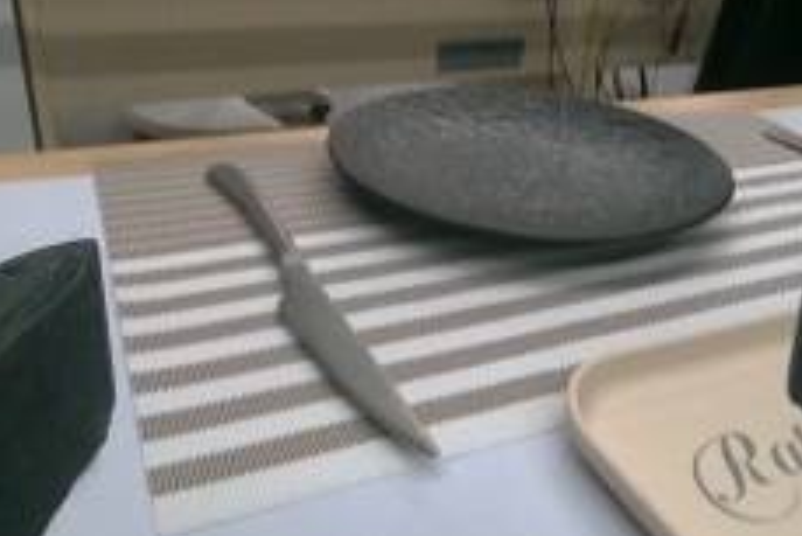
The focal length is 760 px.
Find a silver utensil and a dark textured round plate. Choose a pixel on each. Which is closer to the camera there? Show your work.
Silver utensil: at (316, 324), depth ≈ 27.6 cm
Dark textured round plate: at (516, 162), depth ≈ 42.1 cm
Compare the depths: 27.6 < 42.1
Answer: silver utensil
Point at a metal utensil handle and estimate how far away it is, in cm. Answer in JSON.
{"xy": [229, 180], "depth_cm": 38.6}
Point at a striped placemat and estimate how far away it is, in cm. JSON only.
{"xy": [481, 313], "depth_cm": 29.5}
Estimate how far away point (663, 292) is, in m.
0.32
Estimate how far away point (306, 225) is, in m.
0.36
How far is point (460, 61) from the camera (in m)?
1.61
